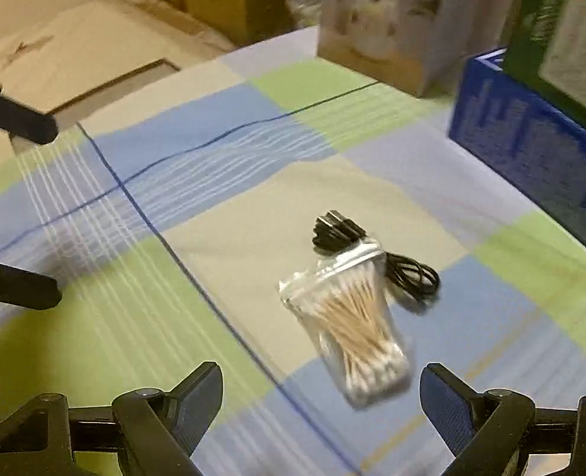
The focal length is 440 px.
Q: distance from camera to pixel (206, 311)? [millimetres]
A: Its depth is about 283 millimetres.
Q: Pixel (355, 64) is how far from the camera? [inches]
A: 18.5 inches from the camera.
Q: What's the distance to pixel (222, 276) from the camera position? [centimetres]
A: Maybe 30.1 centimetres.
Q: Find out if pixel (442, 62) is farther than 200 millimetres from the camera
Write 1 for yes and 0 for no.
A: 1
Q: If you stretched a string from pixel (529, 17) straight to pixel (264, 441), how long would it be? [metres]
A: Close to 0.350 metres.
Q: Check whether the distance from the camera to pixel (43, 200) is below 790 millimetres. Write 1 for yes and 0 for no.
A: 1
